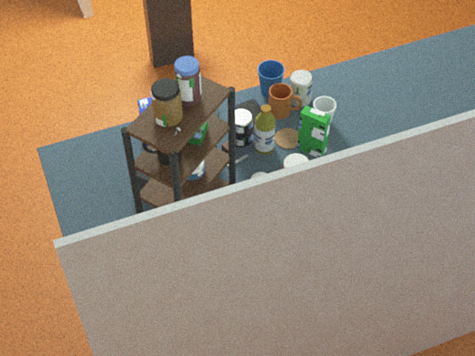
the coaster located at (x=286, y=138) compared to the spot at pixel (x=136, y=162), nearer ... spot at pixel (x=136, y=162)
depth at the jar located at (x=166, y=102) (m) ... 1.86
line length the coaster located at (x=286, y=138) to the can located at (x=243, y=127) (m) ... 0.17
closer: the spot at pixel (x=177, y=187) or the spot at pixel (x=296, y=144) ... spot at pixel (x=177, y=187)
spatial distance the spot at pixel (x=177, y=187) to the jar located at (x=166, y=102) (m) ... 0.24
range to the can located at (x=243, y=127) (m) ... 2.37
